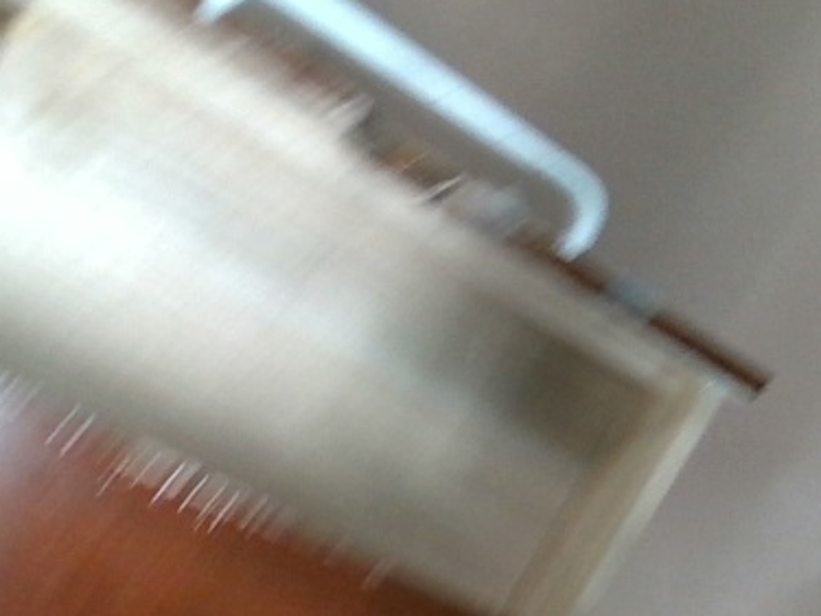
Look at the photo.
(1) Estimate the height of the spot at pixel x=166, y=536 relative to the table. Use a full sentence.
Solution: The spot at pixel x=166, y=536 is 0.0 cm above the table.
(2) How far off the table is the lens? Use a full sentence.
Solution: The lens's height over the table is 26.5 cm.
